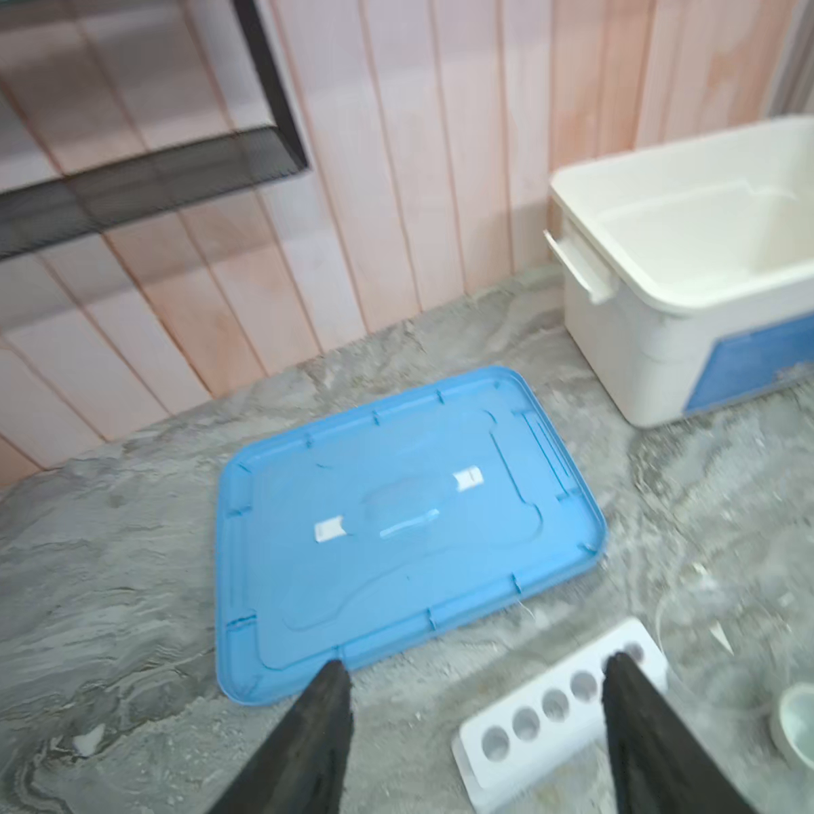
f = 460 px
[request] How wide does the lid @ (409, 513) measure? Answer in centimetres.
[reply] 33.9 centimetres
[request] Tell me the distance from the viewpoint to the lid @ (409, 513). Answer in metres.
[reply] 0.433 metres
